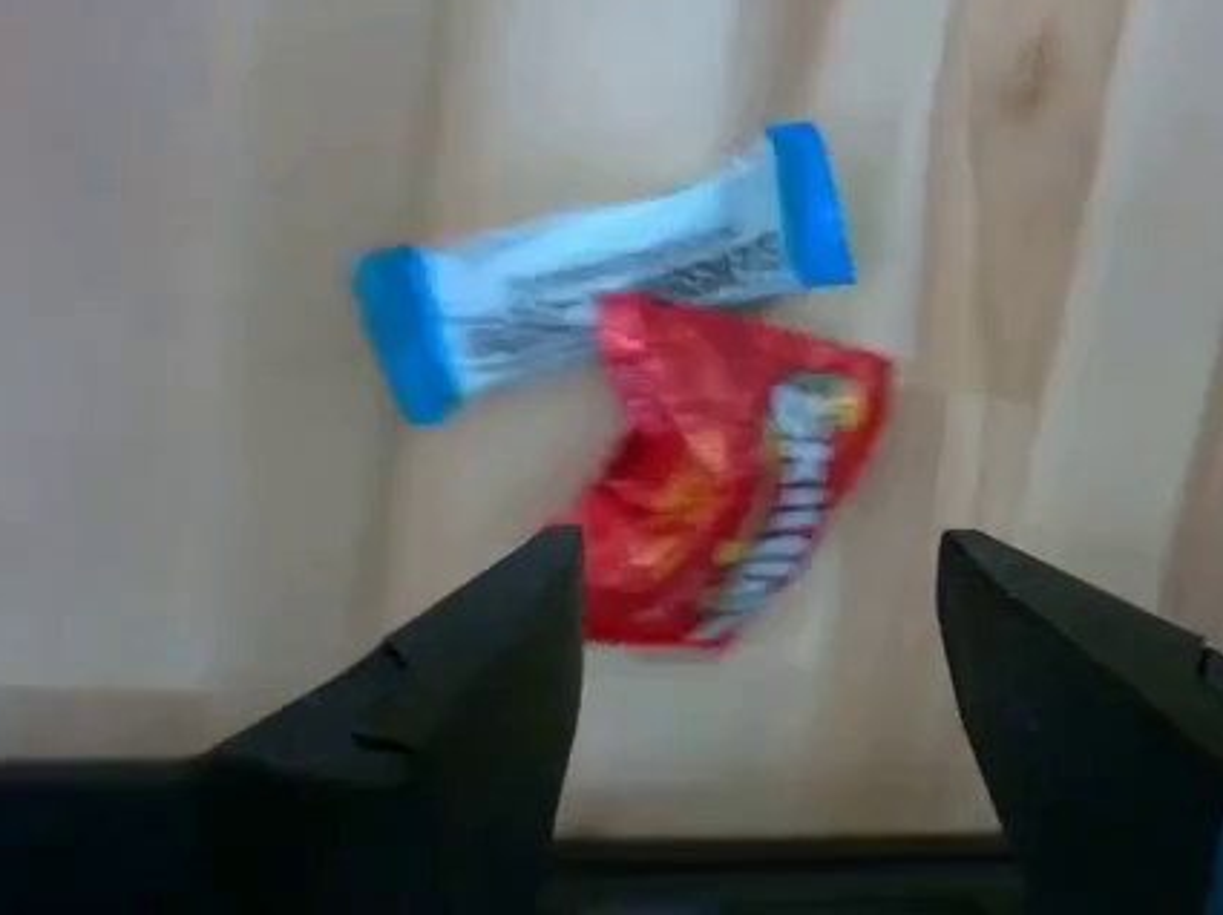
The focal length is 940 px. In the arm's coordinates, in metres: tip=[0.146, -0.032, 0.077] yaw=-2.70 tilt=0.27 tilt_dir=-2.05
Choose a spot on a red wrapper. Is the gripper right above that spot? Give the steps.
Red wrapper: pixel (752, 398)
Going straight down, the gripper lands at: (657, 439)
Error right in the picture ≈ 0.019 m
Error up in the picture ≈ 0.008 m
Picture right, in the arm's axes = (cos(yaw), sin(yaw)) = (cos(-2.70), sin(-2.70)) = (-0.904, -0.427)
Picture up, in the arm's axes = (-sin(yaw), cos(yaw)) = (0.427, -0.904)
Move = error right · picture right + error up · picture up = 0.019 · (-0.904, -0.427) + 0.008 · (0.427, -0.904) = (-0.014, -0.015) m
Goal = tip + move = (0.146, -0.032) + (-0.014, -0.015) = (0.132, -0.047) m
Length of the move = √((-0.014)² + (-0.015)²) = 0.021 m
Lined up (within 0.02 m)? 0.021 ≥ 0.02, so no
